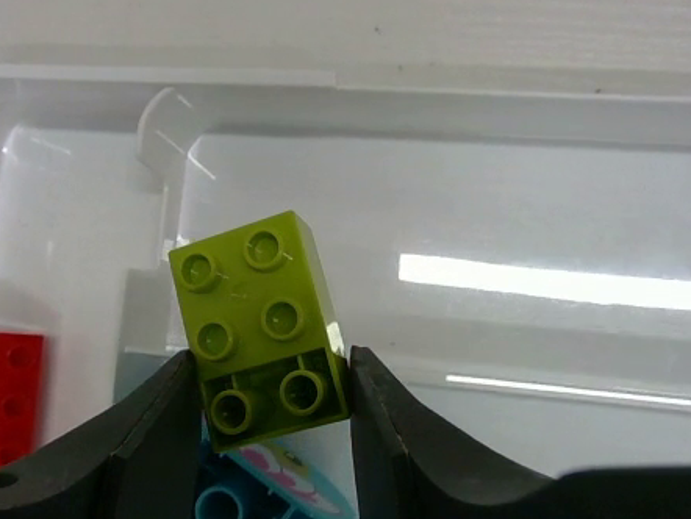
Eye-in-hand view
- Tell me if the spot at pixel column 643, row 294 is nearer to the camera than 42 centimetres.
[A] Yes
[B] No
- A
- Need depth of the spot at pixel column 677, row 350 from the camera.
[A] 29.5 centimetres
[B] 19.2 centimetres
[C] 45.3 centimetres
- B
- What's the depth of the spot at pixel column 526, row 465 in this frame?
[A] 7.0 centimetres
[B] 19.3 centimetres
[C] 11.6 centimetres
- B
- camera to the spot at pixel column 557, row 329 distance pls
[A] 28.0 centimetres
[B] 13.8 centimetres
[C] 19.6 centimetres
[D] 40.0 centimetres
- C
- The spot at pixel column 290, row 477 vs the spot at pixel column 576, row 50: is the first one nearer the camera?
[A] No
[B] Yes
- B
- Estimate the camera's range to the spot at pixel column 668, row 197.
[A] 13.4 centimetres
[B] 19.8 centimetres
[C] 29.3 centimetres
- B
